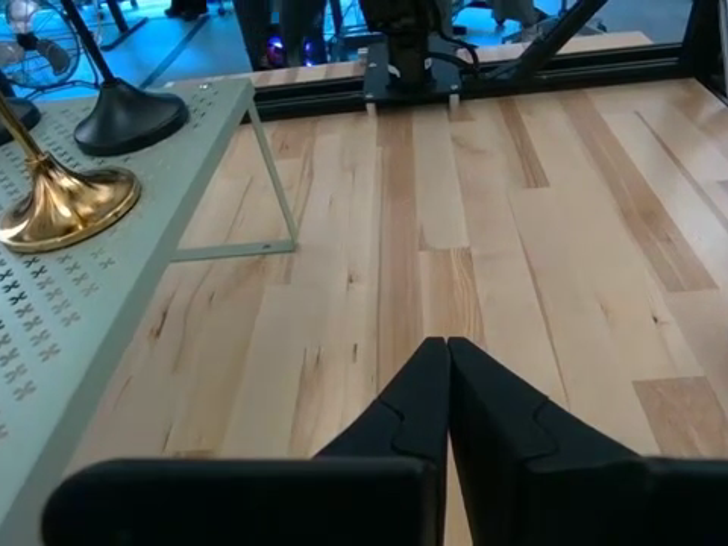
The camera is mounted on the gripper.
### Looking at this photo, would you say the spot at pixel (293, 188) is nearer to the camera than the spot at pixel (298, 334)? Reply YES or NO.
NO

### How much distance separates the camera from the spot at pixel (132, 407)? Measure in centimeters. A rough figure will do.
35cm

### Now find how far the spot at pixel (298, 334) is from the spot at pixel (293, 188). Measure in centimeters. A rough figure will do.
21cm

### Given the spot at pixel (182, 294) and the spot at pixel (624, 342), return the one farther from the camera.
The spot at pixel (182, 294)

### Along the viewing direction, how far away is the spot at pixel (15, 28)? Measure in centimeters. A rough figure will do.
347cm

